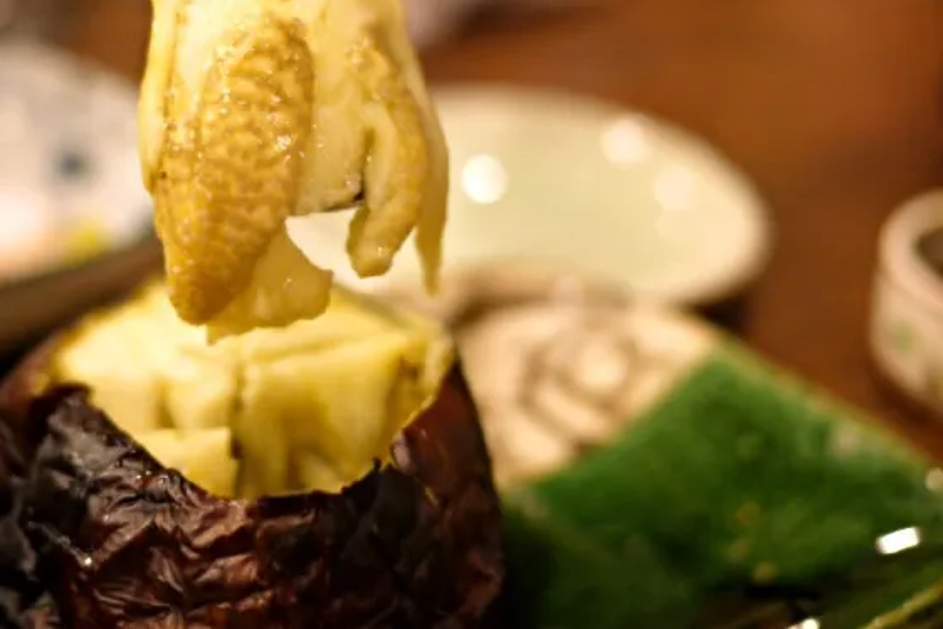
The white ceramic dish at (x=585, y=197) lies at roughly 55.9 cm from the camera.
